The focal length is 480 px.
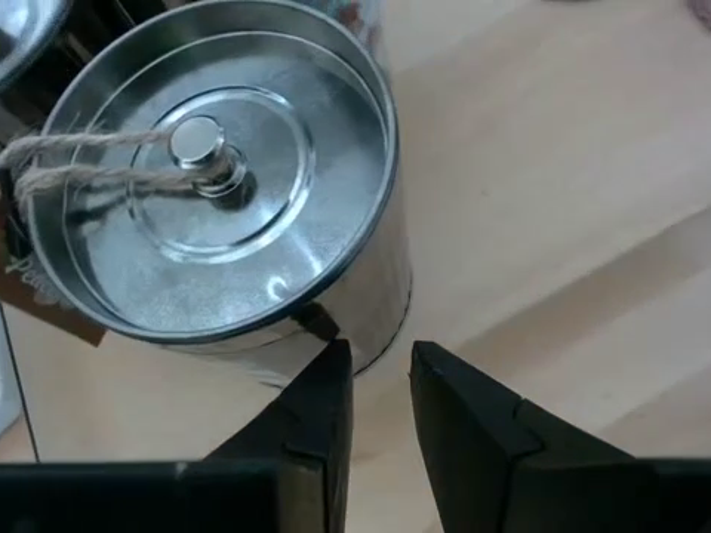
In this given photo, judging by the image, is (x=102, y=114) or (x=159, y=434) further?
(x=159, y=434)

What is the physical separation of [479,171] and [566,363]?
168 millimetres

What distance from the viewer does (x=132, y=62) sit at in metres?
0.10

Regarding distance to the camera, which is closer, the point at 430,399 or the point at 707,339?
the point at 430,399

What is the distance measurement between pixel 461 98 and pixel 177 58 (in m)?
0.12

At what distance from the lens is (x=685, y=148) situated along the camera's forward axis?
17.4 cm

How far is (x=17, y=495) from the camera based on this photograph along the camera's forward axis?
0.113ft

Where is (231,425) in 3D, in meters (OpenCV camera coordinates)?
(-0.043, 0.055, 0.162)

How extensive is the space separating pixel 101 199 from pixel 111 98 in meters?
0.02

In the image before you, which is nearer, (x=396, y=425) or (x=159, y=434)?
(x=159, y=434)

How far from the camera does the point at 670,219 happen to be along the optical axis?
167mm

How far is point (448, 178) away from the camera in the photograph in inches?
7.15

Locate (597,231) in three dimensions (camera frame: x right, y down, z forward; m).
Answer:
(0.083, -0.012, 0.168)

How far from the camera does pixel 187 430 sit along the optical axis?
0.16 meters

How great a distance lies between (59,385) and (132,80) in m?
0.13

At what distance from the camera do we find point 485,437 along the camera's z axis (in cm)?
6.6

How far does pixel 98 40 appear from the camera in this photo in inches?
4.79

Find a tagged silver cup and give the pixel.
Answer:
(211,165)
